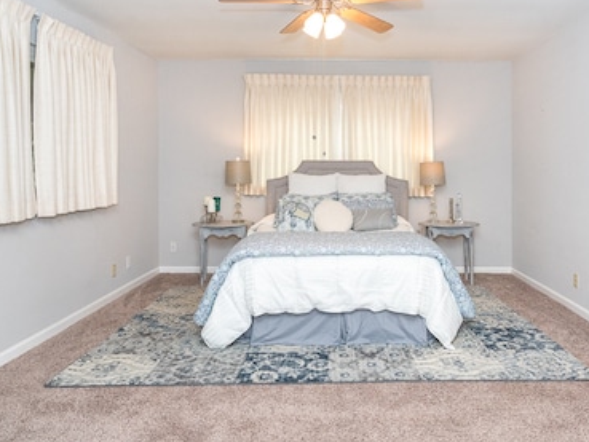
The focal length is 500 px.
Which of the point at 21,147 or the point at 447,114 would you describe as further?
the point at 447,114

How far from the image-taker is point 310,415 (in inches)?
94.8

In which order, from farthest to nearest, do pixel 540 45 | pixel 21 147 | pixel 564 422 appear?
pixel 540 45, pixel 21 147, pixel 564 422

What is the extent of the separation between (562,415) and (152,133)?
4.70m

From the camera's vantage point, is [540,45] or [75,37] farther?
[540,45]

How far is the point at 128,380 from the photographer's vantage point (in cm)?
287

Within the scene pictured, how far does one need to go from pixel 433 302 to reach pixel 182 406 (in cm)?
166

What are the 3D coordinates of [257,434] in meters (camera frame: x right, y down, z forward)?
(-0.16, 0.94, 2.25)

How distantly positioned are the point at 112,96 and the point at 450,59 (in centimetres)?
357

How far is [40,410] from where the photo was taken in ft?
8.34

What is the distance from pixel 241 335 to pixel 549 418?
6.43 feet

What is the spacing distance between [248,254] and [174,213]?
8.89ft

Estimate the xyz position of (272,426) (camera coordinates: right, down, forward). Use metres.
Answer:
(-0.10, 0.93, 2.32)

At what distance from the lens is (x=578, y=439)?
2.12 metres

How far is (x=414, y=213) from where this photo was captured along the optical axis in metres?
5.66

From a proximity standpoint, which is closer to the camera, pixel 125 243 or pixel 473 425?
pixel 473 425

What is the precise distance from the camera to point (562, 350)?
3.16 meters

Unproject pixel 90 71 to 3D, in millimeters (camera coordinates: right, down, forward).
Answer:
(-1636, -1215, 4035)

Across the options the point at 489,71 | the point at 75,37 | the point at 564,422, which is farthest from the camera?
the point at 489,71

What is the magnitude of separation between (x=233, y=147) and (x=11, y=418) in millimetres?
3738

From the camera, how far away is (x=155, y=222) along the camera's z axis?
18.8 ft

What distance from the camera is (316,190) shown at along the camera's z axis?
5.05m

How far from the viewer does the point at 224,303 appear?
3.31 m
